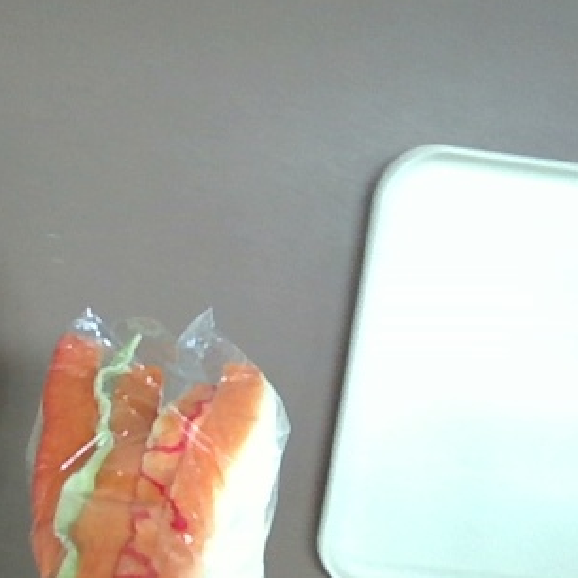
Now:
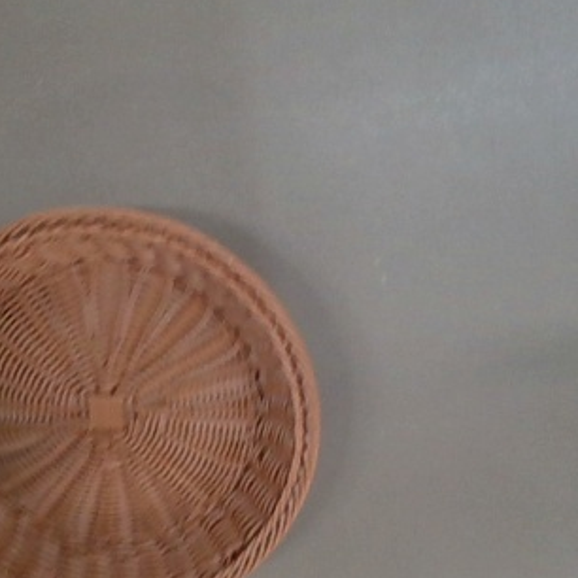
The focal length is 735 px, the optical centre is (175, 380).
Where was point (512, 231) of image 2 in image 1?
[214, 240]
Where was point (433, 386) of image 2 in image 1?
hidden
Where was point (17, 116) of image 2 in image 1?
out of view
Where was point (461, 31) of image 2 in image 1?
out of view
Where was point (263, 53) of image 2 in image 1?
out of view
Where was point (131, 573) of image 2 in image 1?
out of view
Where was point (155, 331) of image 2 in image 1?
out of view
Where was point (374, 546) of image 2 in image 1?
out of view
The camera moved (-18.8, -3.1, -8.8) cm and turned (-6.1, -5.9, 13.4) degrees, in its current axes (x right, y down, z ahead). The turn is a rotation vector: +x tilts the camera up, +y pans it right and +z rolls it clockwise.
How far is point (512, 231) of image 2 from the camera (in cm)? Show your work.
Match in image 1: (214, 240)
Lens distortion: small
Corrected for the turn = (214, 240) rotated by (6.1, 5.9, -13.4) degrees = (248, 141)
Parallax in x = 248 − 512 = -264 px
Pixels from centre = 248 − 175 = 73 px
Depth = (focal length × move right − pixels from centre × move ahead) ÷ parallax = (735 × (-18.8) − 73 × (-8.8)) ÷ (-264) = (-13818 − (-642.4)) ÷ (-264) = -13175.6 ÷ (-264) = 49.9 cm
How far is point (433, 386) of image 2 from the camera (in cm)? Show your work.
Match in image 1: hidden, so can't triangulate
Depth by eye ≈ 52.7 cm
